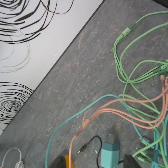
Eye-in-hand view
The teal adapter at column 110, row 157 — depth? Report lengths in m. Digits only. 0.228
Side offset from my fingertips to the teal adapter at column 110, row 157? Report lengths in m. 0.034 right
